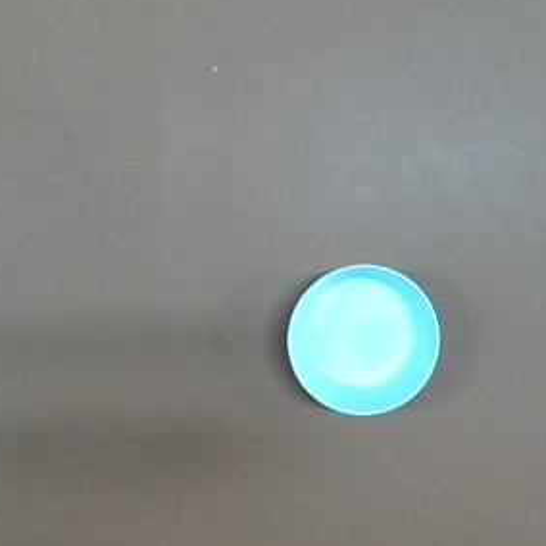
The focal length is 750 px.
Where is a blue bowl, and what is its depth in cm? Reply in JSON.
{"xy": [364, 339], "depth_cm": 62.3}
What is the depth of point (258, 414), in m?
0.64
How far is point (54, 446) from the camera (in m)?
0.65
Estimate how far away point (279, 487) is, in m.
0.65
